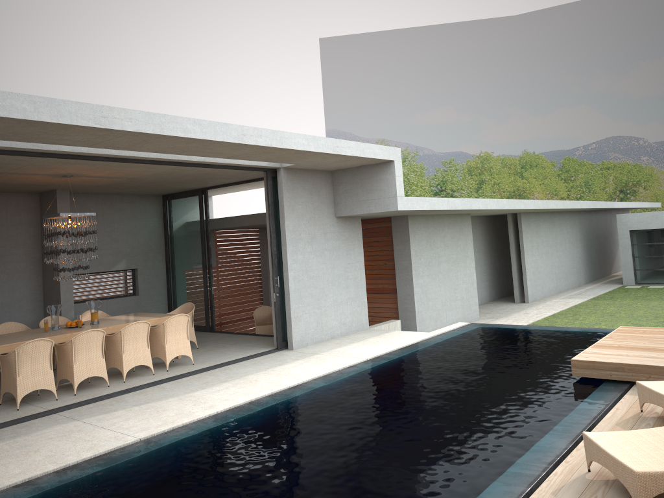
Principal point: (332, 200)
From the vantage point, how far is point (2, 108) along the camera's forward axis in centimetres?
537

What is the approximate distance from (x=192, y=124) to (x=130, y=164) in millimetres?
2240

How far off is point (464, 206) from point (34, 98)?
9.12 m

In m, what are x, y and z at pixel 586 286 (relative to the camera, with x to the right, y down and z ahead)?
(10.05, 3.40, 22.62)

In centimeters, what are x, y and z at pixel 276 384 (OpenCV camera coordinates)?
(-75, 249, 777)

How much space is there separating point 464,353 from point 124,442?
5186mm

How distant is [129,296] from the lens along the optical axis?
13082 mm

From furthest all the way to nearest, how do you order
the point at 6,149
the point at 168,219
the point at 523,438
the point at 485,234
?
the point at 485,234
the point at 168,219
the point at 6,149
the point at 523,438

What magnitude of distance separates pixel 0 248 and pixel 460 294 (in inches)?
423

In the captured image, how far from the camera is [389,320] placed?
12.9 meters

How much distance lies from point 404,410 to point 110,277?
8831 mm

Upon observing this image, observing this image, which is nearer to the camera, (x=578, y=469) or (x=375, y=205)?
(x=578, y=469)

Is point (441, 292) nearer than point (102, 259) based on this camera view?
No

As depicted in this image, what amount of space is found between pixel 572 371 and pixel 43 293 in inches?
391

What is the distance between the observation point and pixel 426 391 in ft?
22.7

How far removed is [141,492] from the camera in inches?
181

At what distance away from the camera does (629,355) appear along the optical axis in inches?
277

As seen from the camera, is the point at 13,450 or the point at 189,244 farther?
the point at 189,244

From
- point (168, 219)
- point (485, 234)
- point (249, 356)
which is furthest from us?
point (485, 234)

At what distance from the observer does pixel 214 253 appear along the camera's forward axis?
1505 cm

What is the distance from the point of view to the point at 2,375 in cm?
761

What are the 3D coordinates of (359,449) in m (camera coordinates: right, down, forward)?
(0.25, 2.26, 5.21)

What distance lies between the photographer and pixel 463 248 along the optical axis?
15.6 meters
